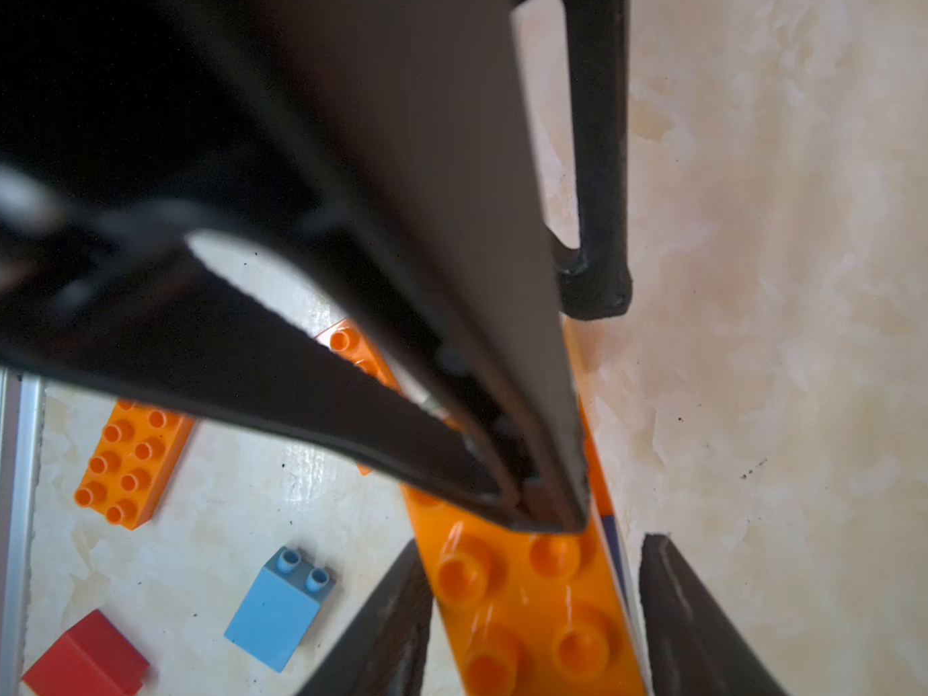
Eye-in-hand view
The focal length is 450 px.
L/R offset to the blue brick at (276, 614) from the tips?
left: 4.7 inches
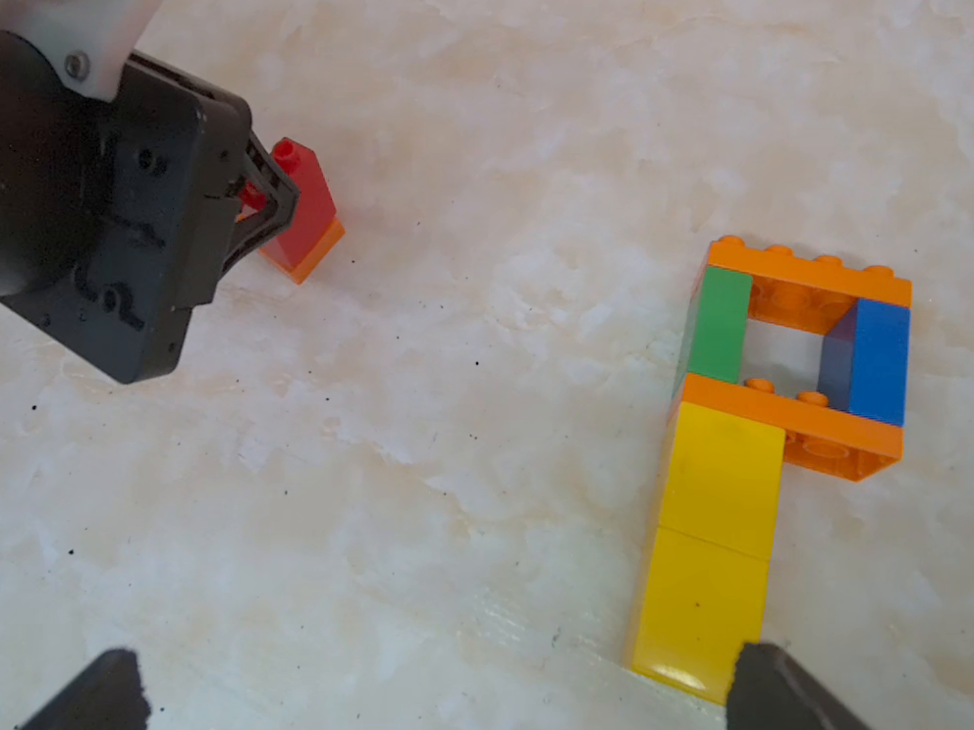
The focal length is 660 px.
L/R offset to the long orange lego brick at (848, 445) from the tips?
right: 5.0 inches
